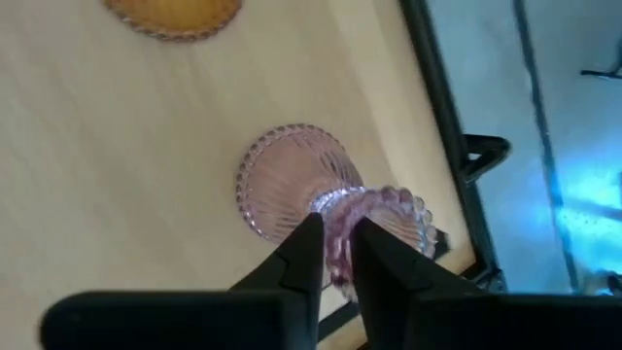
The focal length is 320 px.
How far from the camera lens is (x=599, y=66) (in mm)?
1679

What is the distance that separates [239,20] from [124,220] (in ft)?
0.36

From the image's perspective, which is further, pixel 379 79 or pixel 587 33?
pixel 587 33

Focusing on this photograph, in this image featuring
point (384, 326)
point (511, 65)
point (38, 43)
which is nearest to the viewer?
point (384, 326)

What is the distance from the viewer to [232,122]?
6.24 inches

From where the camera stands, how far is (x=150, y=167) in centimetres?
14.9

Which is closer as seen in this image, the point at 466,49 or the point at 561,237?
the point at 466,49

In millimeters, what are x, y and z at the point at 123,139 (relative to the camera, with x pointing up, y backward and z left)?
(16, -143, 85)

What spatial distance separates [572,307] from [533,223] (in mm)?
2189

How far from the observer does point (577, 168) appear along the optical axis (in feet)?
6.00

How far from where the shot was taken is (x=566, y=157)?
1.77 m

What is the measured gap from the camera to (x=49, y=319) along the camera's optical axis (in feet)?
0.12

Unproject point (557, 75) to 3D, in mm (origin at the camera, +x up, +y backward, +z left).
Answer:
(503, -1599, -1267)

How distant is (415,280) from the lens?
6.3cm

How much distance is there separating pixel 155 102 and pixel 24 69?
0.05 meters

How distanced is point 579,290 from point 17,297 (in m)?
2.83

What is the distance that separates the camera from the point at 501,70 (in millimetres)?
1477

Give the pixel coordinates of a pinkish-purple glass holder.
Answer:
(291, 180)
